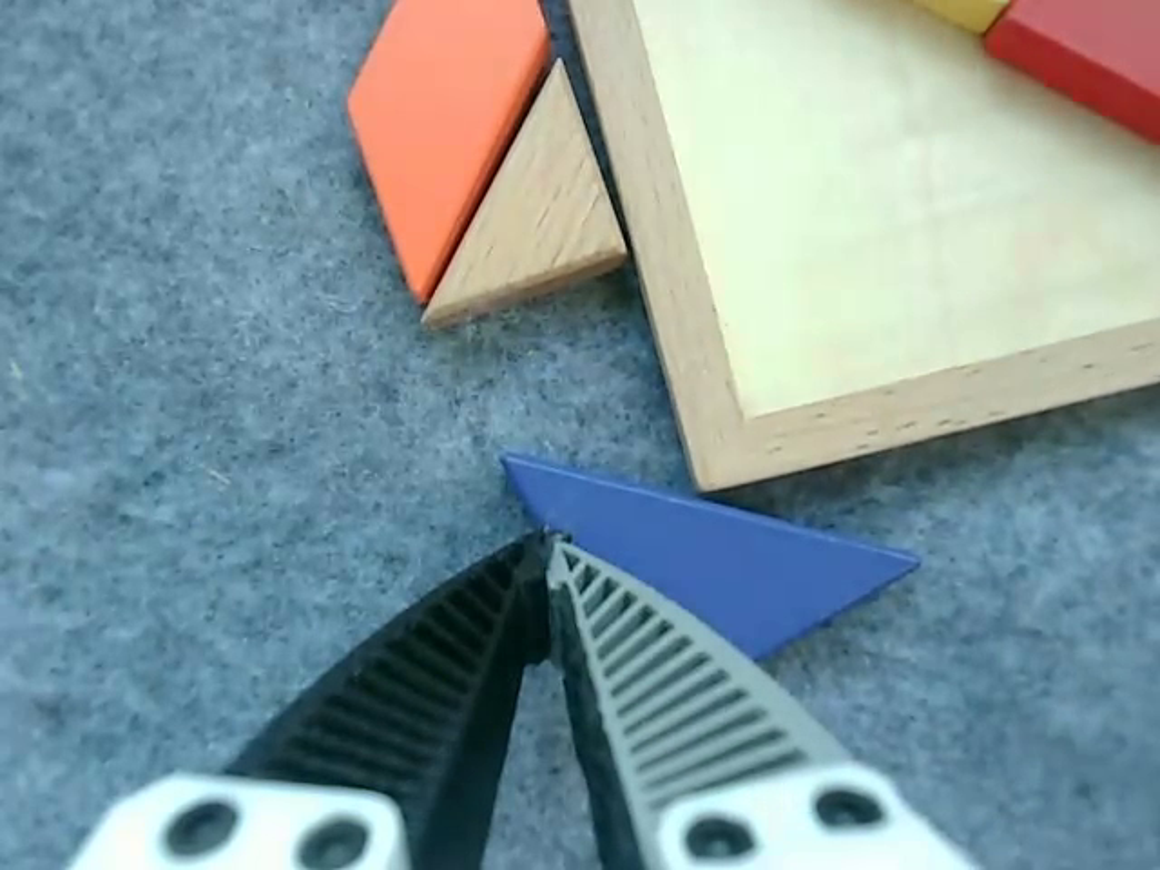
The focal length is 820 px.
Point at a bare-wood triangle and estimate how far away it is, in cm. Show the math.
Position in the image: (535, 207)
Opposite edges: (487, 189), (624, 261)
Apparent size = sqrt((624 - 487)^2 + (261 - 189)^2) = 155 px
Real size ≈ 2.4 cm
Distance from the camera = focal length * real size / apparent size = 820 * 2.4 / 155 = 12.7 cm
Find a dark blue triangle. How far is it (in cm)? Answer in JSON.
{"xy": [727, 562], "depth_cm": 12.1}
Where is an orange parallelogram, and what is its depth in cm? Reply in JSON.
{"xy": [443, 127], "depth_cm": 12.9}
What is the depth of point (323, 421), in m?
0.135
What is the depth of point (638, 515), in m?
0.122
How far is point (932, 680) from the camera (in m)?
0.127
